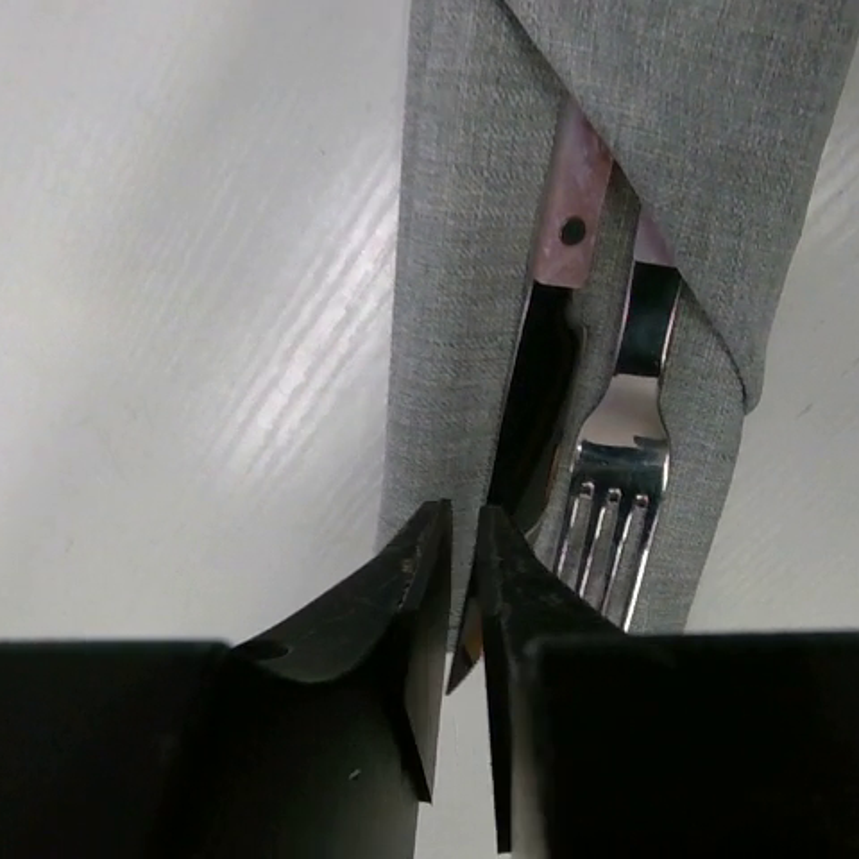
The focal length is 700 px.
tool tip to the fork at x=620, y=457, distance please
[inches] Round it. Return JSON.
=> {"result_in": 2}
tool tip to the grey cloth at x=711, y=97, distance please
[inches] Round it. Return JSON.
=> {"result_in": 4}
